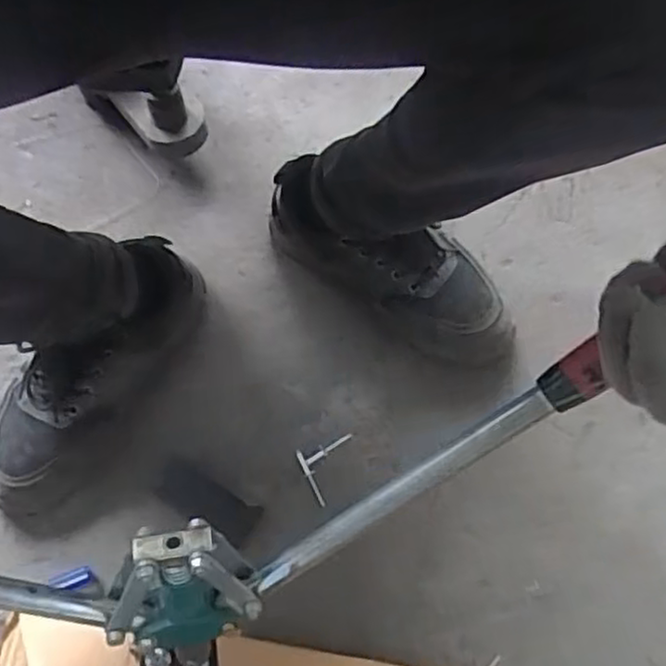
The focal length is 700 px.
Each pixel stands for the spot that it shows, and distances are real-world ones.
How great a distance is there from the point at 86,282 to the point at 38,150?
346mm

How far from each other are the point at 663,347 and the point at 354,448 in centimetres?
34.3

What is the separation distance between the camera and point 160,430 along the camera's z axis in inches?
23.09

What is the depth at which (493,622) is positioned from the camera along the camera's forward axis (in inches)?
21.79

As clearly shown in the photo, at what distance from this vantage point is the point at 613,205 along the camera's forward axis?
719mm

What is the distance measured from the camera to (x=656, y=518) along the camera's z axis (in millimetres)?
579

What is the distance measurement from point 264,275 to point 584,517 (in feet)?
1.20

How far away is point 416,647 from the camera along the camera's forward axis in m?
0.53

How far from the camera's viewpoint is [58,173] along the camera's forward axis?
768 mm

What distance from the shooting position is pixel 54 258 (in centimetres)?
49.3

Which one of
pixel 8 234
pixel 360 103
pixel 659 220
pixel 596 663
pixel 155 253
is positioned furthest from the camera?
pixel 360 103

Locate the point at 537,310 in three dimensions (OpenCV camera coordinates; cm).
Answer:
(19.5, -2.1, 67.0)

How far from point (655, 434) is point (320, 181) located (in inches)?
14.00

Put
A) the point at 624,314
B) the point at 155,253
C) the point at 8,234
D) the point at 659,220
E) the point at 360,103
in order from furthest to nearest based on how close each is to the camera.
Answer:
the point at 360,103 > the point at 659,220 > the point at 155,253 > the point at 8,234 > the point at 624,314

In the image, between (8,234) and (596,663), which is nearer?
(8,234)

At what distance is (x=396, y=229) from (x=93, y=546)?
35.2cm

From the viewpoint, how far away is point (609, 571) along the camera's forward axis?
1.861 feet

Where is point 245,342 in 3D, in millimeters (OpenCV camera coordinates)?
(-83, 9, 657)

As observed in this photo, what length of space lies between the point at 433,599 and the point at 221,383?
0.25 meters

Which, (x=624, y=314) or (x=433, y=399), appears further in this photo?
(x=433, y=399)

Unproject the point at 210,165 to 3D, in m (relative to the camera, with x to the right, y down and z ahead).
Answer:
(-0.132, -0.182, 0.753)

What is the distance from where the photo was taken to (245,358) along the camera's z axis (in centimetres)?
64.7

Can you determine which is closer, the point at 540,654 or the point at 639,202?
the point at 540,654
